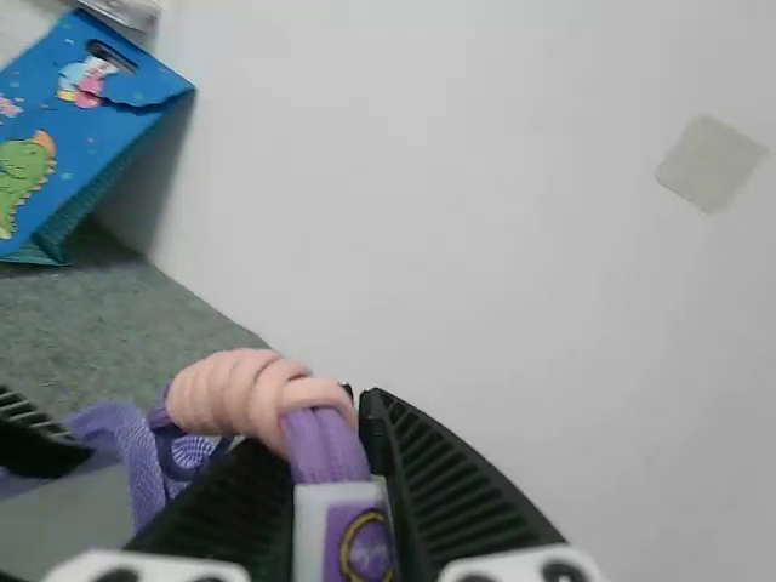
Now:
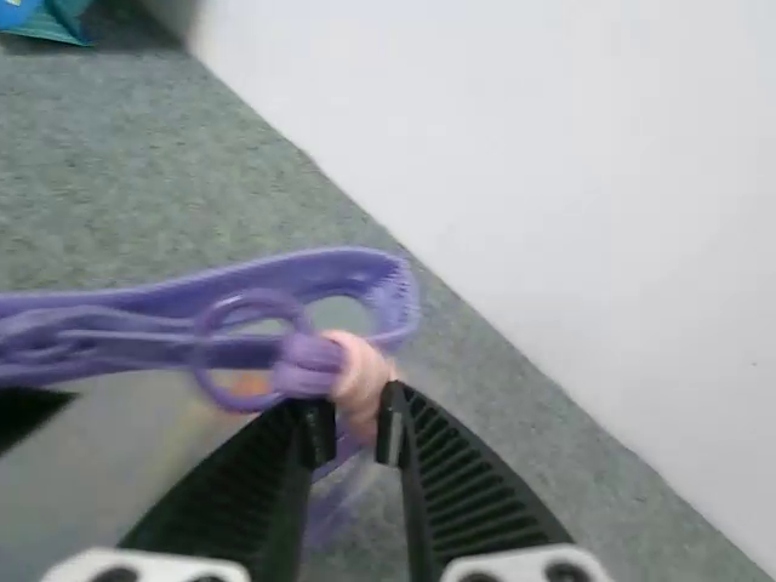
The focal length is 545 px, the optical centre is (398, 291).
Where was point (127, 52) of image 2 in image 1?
[98, 268]
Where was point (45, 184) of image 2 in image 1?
[33, 377]
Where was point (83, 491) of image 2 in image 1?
out of view
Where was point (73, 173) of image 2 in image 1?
[56, 366]
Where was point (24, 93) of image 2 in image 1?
[13, 306]
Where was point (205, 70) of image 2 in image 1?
[165, 277]
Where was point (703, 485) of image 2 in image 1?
out of view
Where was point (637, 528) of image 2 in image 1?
out of view
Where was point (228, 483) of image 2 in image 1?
on the gripper
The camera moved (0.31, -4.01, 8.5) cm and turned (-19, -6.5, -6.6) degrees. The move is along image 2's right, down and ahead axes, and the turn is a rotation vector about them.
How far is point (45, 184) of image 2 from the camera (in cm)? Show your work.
In image 1: (33, 377)
Lens distortion: small
Corrected for the turn = (33, 377) rotated by (19, 6.5, 6.6) degrees = (115, 158)
Disparity in x = 115 - 45 = 70 px
Pixels from centre = 115 - 398 = -283 px
Depth = (focal length * move right - pixels from centre * move ahead) / disparity = (545 * 0.31 - (-283) * 8.5) / 70 = (168.95 - (-2405.5)) / 70 = 2574.45 / 70 = 36.8 cm
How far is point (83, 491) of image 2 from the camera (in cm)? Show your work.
In image 1: out of view, so can't triangulate
Depth by eye ≈ 27.0 cm
